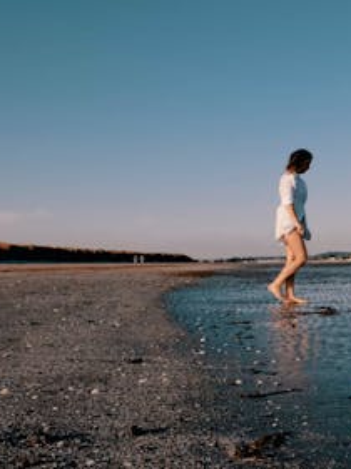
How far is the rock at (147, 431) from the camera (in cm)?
343.8
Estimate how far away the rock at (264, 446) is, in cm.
318.2
